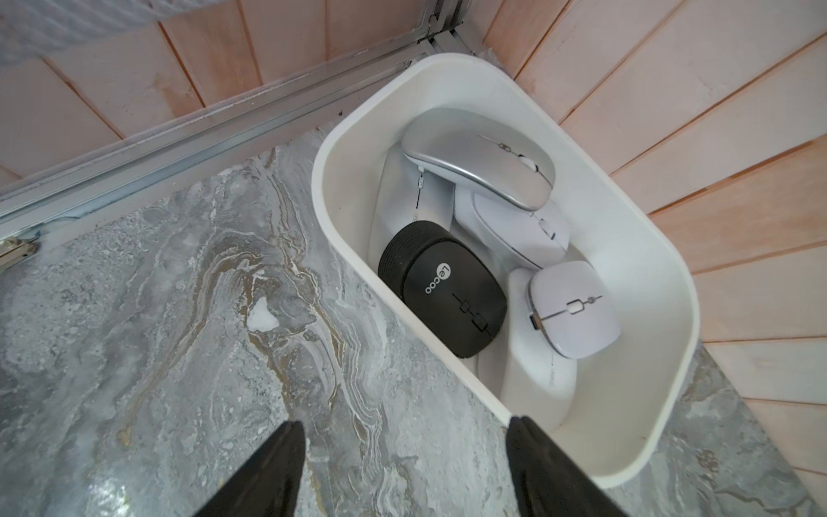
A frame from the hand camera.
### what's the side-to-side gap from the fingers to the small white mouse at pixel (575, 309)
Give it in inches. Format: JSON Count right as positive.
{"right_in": 4.2}

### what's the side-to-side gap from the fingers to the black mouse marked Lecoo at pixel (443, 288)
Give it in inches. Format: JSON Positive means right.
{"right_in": 0.9}

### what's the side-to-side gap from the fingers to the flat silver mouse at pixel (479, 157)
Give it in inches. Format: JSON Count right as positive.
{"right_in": 2.0}

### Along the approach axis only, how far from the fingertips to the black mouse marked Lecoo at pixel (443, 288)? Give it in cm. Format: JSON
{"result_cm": 9.1}

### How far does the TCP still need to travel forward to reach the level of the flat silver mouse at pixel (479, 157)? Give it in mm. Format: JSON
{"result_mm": 144}

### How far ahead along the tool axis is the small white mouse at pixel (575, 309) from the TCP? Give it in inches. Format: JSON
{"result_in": 3.5}

